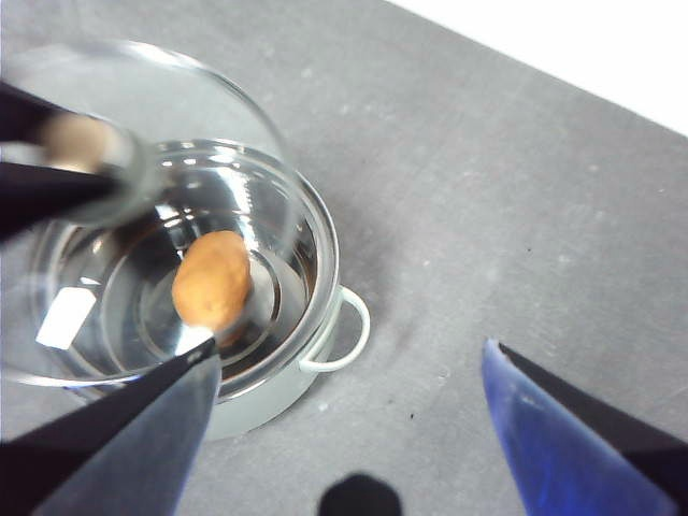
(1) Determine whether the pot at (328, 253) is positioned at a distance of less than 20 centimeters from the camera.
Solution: No
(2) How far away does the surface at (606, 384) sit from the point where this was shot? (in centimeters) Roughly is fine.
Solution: 49 centimeters
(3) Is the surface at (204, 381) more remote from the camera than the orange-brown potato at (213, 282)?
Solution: No
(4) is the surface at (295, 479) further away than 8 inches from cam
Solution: Yes
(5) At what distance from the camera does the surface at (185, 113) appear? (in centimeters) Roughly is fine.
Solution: 61 centimeters
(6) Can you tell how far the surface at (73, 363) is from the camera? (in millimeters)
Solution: 350 millimeters
